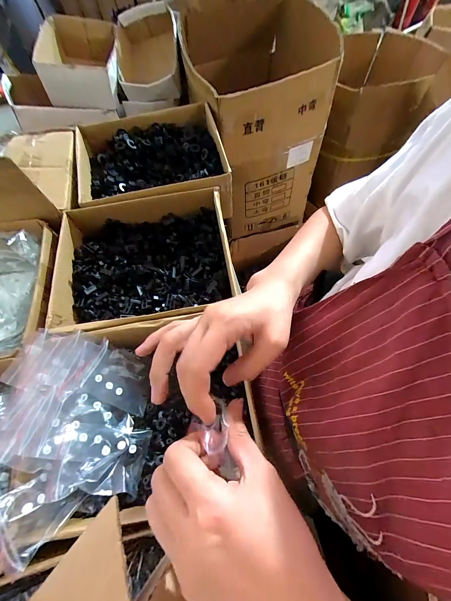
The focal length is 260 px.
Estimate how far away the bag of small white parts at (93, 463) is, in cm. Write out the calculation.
Edge pixels: (48, 444), (149, 444)
Actual size: about 13.4 cm
Size in the image = 149 - 48 = 101 px
Distance from the camera = focal length * actual size / size in the image = 260 * 13.4 / 101 = 34.5 cm
